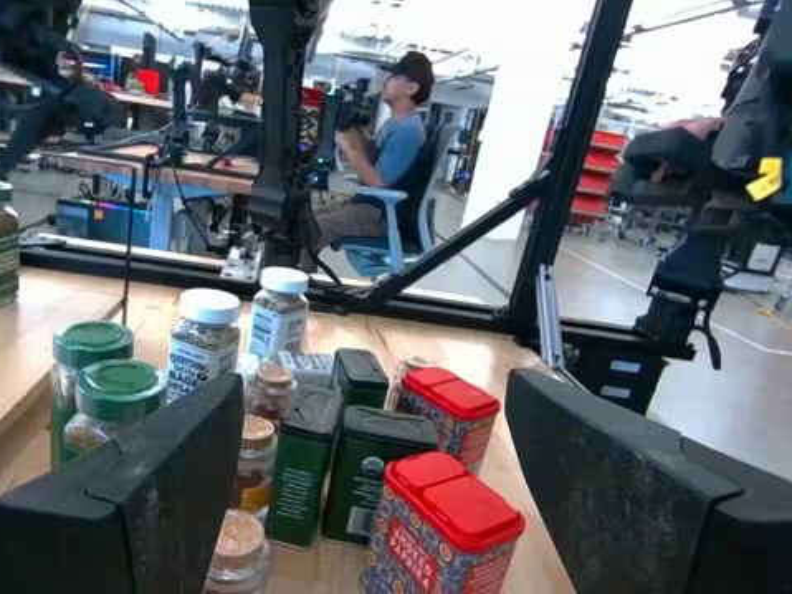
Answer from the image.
Q: Where should a highlight box go to cover the green jar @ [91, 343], left or right?
A: left
Q: In an image editor, if I drag the gripper horizontally until it overlaps the green jar, which direction, right or left, do I drag?
A: left
